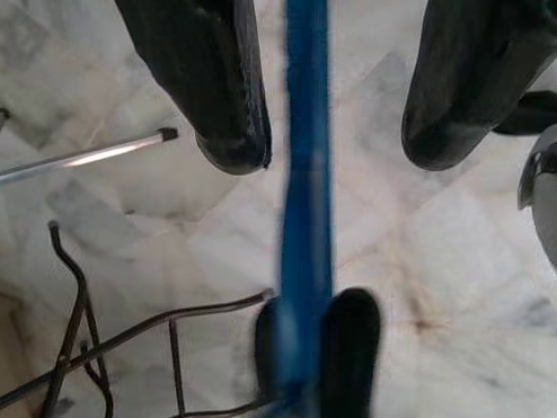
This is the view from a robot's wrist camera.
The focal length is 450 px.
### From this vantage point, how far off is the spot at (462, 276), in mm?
840 millimetres

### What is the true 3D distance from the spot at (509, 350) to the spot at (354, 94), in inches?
23.8 inches

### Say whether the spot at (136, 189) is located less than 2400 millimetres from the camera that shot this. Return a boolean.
true

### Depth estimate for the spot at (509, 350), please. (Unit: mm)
884 millimetres

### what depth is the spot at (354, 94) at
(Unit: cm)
74.4 centimetres

